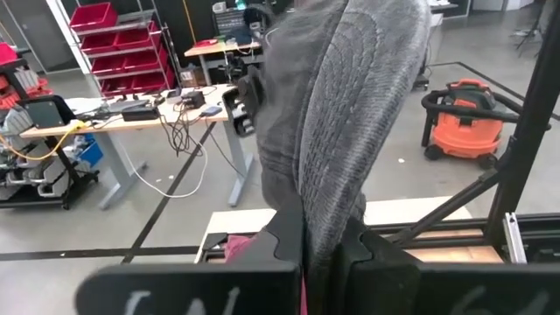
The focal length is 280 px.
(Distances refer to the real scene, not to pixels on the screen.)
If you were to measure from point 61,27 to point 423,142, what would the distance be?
575.2 centimetres

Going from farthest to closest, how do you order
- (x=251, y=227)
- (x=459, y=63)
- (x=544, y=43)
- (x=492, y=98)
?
(x=459, y=63) → (x=492, y=98) → (x=251, y=227) → (x=544, y=43)

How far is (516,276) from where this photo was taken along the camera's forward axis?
0.113ft

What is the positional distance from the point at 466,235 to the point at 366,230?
80.6 centimetres

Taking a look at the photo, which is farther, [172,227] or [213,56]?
[213,56]

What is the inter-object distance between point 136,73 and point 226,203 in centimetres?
347.4

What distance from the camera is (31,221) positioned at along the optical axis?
2503 mm

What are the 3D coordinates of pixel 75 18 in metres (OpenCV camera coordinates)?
(-3.205, -2.194, 4.347)

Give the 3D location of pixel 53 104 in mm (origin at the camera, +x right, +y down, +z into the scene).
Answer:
(-1728, -421, 2119)

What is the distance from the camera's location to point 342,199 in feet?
0.26

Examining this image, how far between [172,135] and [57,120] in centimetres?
97.2

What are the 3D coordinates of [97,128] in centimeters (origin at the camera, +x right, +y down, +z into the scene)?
(-137.3, -23.8, 208.8)

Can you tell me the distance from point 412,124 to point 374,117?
350.3cm

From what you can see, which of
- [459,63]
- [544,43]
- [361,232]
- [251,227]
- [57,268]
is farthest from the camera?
[459,63]

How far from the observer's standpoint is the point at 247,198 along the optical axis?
94.44 inches

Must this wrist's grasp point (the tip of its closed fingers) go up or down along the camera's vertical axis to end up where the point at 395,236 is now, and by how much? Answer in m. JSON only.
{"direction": "down", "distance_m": 0.177}

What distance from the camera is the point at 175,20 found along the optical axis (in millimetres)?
4730

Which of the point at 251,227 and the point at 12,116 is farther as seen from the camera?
the point at 12,116

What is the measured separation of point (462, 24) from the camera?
558.4 cm

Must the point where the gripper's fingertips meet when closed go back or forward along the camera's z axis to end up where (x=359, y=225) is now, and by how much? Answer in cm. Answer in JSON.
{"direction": "back", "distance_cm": 3.3}

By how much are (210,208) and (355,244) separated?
2.41 metres

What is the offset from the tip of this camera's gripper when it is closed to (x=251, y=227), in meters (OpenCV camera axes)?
(-0.103, 0.187, 0.750)

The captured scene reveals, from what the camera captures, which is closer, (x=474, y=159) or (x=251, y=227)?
(x=251, y=227)

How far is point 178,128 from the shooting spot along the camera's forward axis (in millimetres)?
1991

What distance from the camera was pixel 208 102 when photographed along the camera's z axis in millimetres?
2223

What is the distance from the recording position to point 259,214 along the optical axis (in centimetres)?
90.8

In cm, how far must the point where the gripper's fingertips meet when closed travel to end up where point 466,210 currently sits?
88.0
